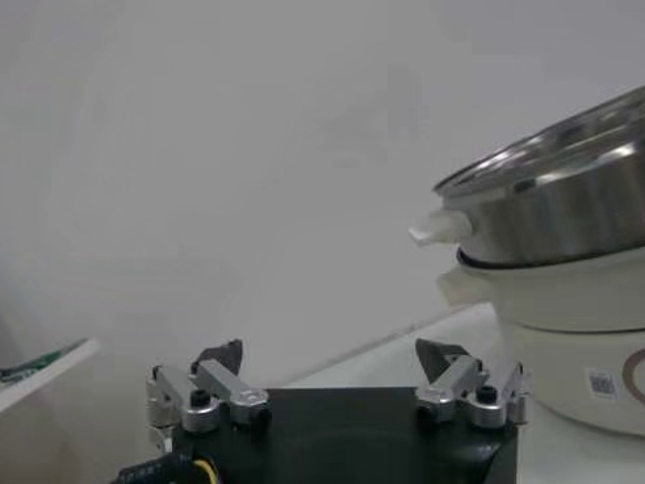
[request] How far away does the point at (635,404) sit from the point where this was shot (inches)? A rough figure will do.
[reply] 12 in.
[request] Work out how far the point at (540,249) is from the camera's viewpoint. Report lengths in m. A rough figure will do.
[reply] 0.31 m.
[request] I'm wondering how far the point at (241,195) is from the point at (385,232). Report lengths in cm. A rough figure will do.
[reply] 24 cm.
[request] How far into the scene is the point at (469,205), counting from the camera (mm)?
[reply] 347 mm.
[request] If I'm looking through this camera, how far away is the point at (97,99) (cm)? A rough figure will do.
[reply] 67 cm.
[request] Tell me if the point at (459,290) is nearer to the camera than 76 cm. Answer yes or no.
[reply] Yes.
